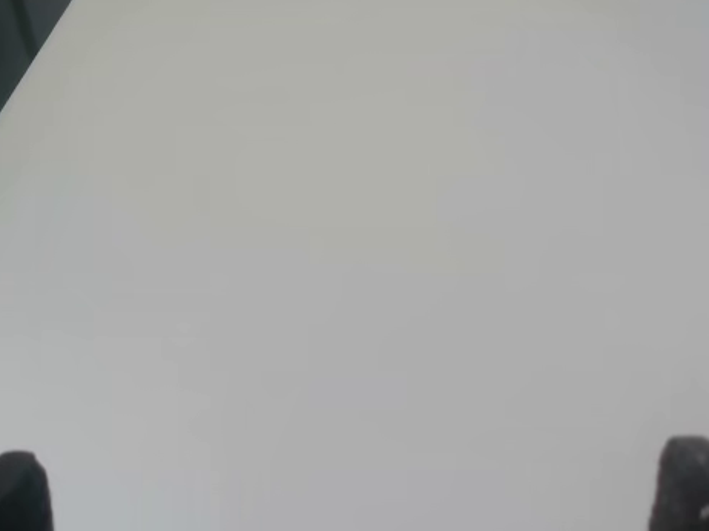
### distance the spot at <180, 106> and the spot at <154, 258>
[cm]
The Euclidean distance from the spot at <180, 106> to the spot at <154, 258> measures 11.5 centimetres.

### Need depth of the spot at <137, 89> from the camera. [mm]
The depth of the spot at <137, 89> is 537 millimetres.

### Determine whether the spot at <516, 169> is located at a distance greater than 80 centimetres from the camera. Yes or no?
No

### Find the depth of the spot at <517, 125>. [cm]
From where the picture was taken, the spot at <517, 125> is about 53.7 centimetres away.

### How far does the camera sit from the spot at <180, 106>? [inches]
From the lens, the spot at <180, 106> is about 20.9 inches away.

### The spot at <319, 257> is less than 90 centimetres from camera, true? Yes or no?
Yes

